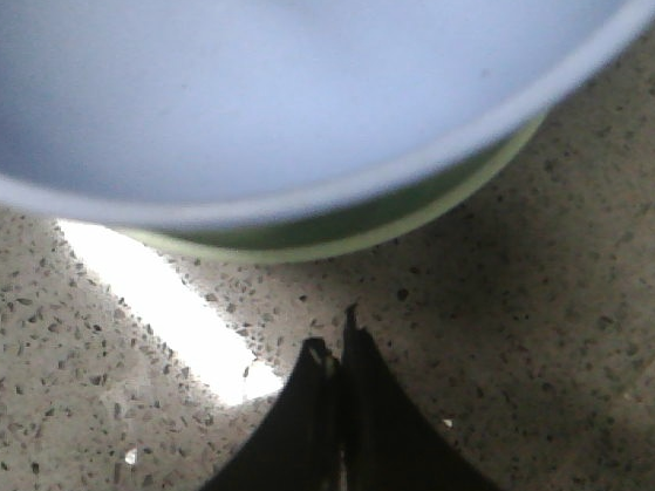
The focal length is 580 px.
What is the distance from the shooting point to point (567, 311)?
0.538 feet

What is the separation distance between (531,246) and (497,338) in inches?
1.10

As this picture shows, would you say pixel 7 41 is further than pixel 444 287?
No

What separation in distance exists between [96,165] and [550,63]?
0.089 m

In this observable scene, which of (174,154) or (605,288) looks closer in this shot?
(174,154)

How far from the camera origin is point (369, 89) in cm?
13.0

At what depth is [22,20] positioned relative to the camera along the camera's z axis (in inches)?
4.84

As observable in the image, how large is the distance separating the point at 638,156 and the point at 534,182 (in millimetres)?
31

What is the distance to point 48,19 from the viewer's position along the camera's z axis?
0.414ft

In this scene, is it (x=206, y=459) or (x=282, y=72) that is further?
(x=206, y=459)

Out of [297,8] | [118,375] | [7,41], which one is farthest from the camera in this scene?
[118,375]

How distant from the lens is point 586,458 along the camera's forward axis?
159 mm

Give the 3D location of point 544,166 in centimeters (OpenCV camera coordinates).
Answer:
(6.4, -2.3, 17.0)

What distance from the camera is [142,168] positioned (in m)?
0.118

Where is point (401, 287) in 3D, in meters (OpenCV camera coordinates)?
(0.021, 0.012, 0.165)

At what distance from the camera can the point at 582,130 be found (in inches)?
6.74

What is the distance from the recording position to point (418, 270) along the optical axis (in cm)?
16.5

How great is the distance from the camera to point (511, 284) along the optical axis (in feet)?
0.541

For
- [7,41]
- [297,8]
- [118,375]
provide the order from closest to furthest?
1. [7,41]
2. [297,8]
3. [118,375]

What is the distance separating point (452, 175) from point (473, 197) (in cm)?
6.0

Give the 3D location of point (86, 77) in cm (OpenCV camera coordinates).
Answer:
(-5.3, -3.7, 12.6)

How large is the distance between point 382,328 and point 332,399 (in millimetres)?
73

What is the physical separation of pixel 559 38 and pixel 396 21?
4.2cm
